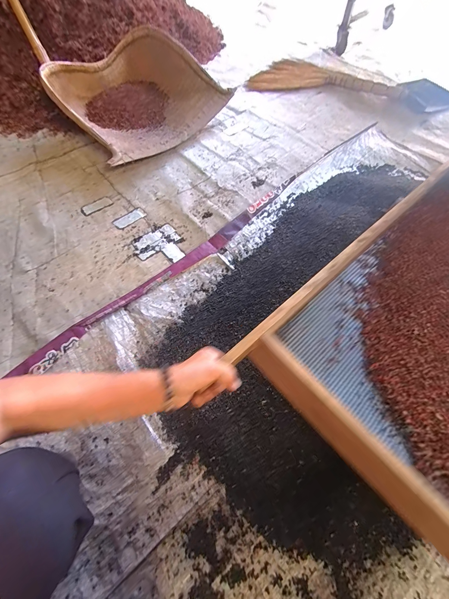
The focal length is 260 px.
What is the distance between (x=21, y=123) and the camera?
114.9 cm

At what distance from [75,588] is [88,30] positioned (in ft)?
5.950

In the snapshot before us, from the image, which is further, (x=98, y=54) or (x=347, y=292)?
(x=98, y=54)

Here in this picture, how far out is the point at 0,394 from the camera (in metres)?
0.289

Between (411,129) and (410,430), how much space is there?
1.290 metres

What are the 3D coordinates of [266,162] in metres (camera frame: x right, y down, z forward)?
(0.173, -0.561, 1.065)

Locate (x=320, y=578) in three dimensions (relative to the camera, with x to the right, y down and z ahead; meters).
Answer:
(0.172, 0.499, 0.465)

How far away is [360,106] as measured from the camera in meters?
1.197

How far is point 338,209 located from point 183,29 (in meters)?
1.353

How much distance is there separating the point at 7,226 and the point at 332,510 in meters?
1.185

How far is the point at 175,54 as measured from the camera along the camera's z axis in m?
1.147

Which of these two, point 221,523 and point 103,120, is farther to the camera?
point 103,120

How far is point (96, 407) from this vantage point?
0.323 m

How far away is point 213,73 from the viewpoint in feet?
4.328

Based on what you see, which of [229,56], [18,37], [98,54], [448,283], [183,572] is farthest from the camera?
[229,56]

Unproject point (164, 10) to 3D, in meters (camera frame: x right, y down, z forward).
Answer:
(-0.299, -1.435, 1.296)

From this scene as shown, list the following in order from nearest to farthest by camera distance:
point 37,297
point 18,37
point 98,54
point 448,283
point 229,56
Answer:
1. point 448,283
2. point 37,297
3. point 18,37
4. point 98,54
5. point 229,56

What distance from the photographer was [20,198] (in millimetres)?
930

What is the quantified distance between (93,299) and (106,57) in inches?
44.01

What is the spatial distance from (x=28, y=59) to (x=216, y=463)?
1.674 meters

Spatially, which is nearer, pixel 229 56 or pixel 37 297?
pixel 37 297

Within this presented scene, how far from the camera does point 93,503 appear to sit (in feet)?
1.697

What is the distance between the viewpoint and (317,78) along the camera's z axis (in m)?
1.307
